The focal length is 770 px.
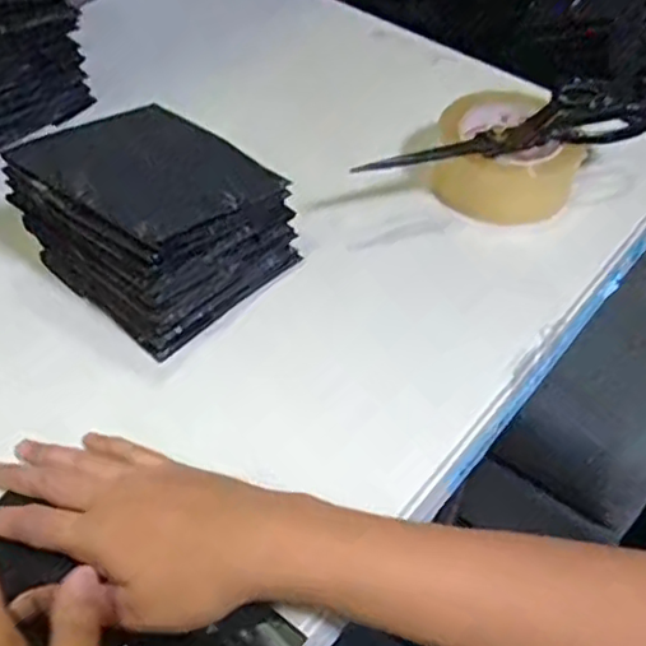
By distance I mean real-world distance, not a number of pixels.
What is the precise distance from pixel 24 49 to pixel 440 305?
1.305 feet

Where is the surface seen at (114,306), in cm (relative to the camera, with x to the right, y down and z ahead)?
(-14.3, -1.0, 53.3)

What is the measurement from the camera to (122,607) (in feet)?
1.199

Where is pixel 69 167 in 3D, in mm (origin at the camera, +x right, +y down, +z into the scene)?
(-156, -94, 486)

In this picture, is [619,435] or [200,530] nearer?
[200,530]

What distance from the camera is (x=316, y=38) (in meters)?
0.884

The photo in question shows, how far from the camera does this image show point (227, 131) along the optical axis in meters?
0.979

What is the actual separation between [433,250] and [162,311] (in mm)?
226

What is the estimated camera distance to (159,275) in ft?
1.584

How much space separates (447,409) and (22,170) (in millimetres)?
355

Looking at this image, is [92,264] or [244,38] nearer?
[92,264]

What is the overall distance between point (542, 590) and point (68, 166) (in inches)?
14.59

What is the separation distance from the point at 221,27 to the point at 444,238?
46.3cm

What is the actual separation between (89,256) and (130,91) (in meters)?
0.526

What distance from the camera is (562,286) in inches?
24.29

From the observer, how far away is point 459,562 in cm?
37.2

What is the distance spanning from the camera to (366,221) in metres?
0.606

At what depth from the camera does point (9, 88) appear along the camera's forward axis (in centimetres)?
65.3

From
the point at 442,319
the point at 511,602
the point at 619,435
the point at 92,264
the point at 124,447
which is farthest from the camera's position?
the point at 619,435

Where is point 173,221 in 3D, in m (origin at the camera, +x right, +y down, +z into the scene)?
(-0.090, -0.061, 0.477)

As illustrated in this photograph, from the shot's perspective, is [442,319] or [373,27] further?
[373,27]

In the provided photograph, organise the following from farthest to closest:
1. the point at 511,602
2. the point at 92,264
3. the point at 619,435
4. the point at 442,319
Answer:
the point at 619,435 > the point at 442,319 > the point at 92,264 > the point at 511,602

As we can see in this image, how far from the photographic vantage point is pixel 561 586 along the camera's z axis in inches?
14.47
